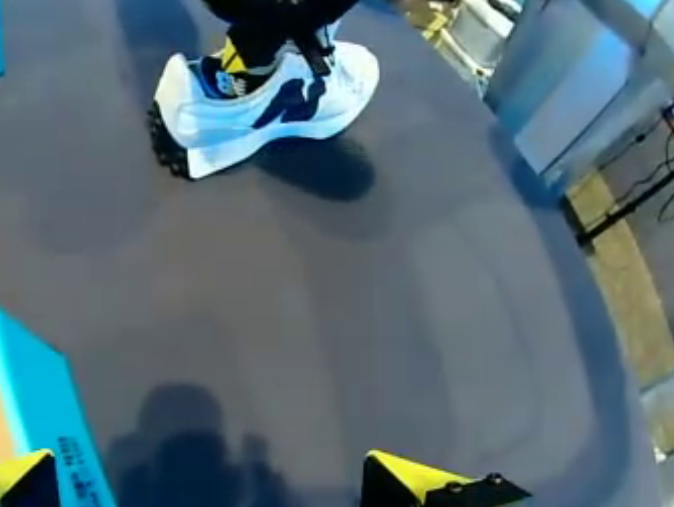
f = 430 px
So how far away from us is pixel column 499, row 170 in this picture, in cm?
55.8 centimetres
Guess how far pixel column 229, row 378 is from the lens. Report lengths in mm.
335 millimetres
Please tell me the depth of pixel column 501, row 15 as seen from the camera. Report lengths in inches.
62.6 inches
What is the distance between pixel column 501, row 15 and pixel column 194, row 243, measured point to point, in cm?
184.4 centimetres
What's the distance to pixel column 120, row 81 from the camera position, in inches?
17.4 inches
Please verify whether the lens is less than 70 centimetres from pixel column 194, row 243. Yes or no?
yes
